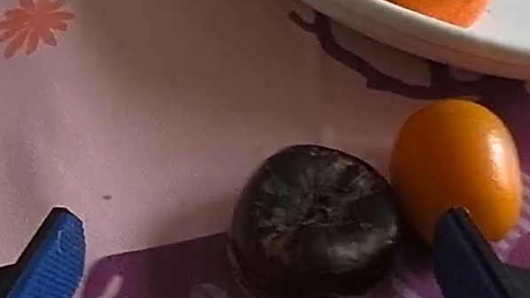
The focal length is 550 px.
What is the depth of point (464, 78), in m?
0.18
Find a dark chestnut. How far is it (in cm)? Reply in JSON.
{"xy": [318, 220], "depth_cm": 12.1}
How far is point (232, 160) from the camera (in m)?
0.16
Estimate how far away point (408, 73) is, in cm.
17.9
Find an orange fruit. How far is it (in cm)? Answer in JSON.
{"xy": [457, 169], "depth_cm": 11.9}
